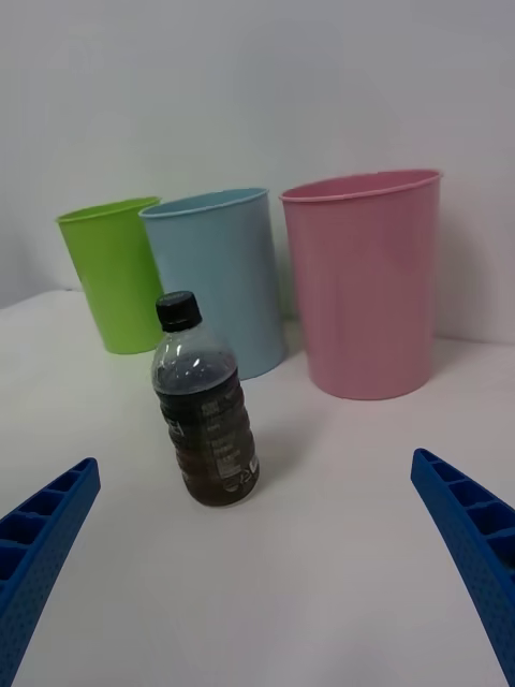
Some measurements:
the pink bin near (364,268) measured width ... 143 millimetres.
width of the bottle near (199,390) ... 64 millimetres.
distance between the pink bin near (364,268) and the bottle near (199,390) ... 200 millimetres.
